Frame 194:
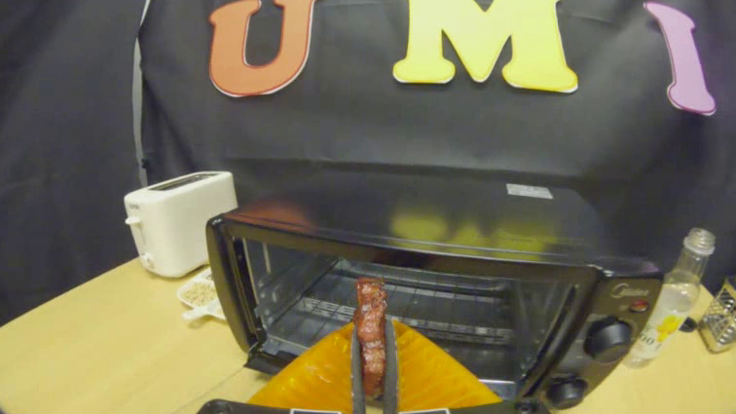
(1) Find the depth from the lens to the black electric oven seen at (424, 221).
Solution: Approx. 237 millimetres.
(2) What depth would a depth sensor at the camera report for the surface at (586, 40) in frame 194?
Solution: Approx. 372 millimetres.
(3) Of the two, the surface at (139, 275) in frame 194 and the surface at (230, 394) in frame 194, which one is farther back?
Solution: The surface at (139, 275) in frame 194.
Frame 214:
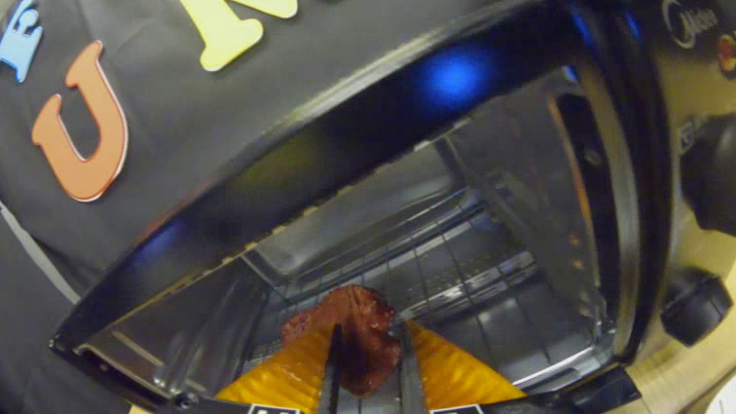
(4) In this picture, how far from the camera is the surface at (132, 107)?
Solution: Approx. 374 millimetres.
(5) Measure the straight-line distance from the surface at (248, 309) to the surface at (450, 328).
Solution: Approx. 190 millimetres.
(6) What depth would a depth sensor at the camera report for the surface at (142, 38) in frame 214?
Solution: Approx. 339 millimetres.
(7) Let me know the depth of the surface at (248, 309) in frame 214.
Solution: Approx. 272 millimetres.
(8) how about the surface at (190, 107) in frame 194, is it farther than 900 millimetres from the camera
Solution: No.
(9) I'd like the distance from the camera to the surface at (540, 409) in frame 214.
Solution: Approx. 49 millimetres.
